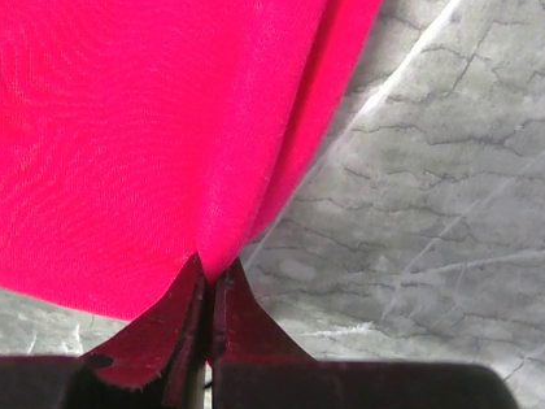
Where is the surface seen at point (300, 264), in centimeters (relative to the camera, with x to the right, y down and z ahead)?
(0.8, 1.7, 14.3)

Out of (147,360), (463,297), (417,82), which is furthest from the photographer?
(463,297)

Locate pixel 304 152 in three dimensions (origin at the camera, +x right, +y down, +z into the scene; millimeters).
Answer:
(7, -12, 121)

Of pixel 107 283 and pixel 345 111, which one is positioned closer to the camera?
pixel 345 111

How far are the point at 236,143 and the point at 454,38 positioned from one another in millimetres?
50

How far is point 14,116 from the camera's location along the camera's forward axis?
0.13 meters

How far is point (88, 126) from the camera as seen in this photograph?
0.13m

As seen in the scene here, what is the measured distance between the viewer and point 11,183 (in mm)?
143

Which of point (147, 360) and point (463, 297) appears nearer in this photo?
point (147, 360)

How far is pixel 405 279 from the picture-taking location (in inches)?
5.37

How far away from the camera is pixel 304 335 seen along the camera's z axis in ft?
0.51

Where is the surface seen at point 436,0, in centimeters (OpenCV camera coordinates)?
(3.2, -4.0, 10.1)

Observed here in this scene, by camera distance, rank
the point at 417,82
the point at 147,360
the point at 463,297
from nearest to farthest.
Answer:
the point at 147,360, the point at 417,82, the point at 463,297

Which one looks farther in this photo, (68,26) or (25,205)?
(25,205)

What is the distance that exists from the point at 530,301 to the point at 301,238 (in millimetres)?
58

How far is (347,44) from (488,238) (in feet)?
0.19

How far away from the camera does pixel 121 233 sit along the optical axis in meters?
0.14

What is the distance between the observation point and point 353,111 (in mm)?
117

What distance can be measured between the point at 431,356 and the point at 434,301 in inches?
0.78

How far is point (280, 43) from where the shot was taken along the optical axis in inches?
4.12

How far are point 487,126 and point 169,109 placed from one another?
71 mm

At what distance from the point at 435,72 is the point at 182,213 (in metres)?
0.07

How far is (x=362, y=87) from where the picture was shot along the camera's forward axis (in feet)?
0.37
